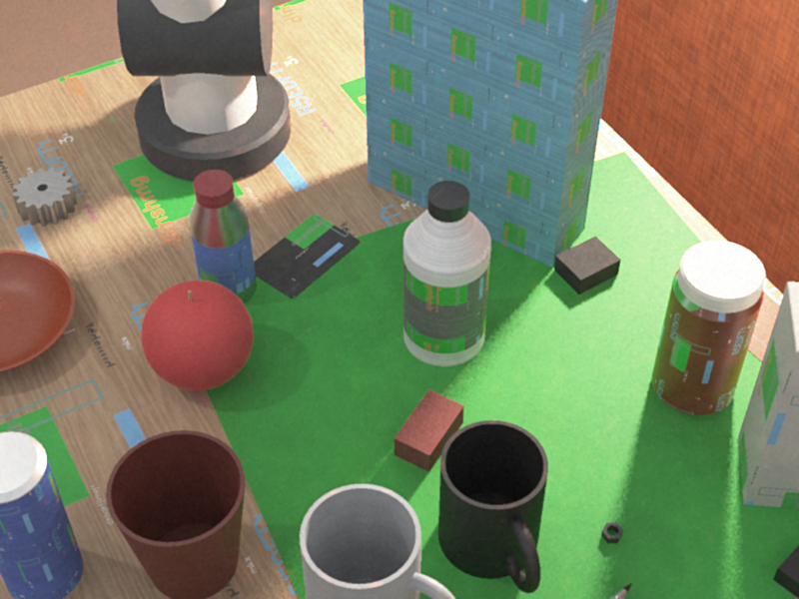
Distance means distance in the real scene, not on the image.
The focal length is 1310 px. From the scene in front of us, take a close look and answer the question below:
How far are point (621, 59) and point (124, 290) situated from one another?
0.745m

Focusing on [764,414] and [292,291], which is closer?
[764,414]

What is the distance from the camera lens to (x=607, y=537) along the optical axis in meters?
0.909

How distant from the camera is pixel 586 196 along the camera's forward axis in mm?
1085

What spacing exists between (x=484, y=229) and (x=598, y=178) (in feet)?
0.783

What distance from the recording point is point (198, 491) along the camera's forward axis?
900mm

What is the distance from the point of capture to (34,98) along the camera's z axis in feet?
4.077

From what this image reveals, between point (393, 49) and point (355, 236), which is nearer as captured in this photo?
point (393, 49)

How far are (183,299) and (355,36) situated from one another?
445mm

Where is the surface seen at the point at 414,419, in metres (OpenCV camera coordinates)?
(0.011, 0.088, 0.960)

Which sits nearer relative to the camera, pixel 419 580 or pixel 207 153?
pixel 419 580

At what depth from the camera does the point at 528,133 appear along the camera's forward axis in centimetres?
100.5

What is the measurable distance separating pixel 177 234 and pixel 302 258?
11.3 centimetres

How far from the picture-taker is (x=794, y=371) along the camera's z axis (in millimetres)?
821

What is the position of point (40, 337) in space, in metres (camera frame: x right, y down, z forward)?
(-0.285, 0.030, 1.036)

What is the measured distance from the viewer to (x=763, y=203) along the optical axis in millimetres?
1421

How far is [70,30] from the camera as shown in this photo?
8.277 ft
